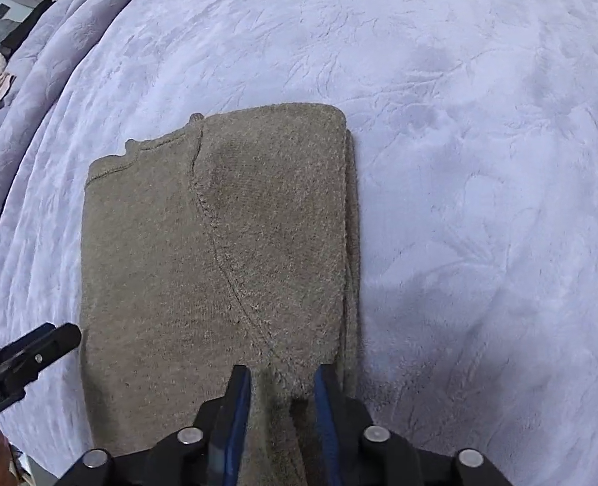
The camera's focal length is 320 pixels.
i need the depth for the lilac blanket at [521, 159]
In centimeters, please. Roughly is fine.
15 cm
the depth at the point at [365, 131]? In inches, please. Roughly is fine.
7 in
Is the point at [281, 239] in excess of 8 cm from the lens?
yep
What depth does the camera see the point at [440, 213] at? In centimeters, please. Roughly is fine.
16 cm
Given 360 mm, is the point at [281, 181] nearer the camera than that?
yep
